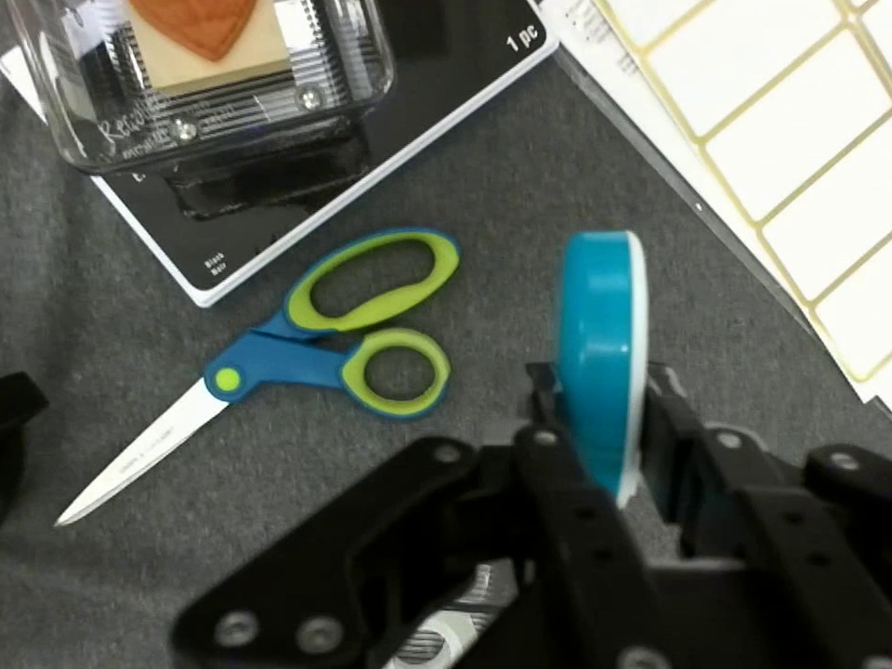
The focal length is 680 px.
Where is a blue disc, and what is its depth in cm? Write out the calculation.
Pixel: (605, 284)
Edge pixels: (557, 365), (644, 369)
Size in the image = √((644 - 557)² + (369 - 365)²) = 87 px
Physical size ≈ 2.0 cm
Depth = focal length × physical size / size in the image = 680 × 2.0 / 87 = 15.6 cm
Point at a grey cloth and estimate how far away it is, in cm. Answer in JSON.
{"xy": [44, 298], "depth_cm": 28.9}
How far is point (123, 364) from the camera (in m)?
0.30
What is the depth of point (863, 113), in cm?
34.8
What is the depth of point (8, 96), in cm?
27.8
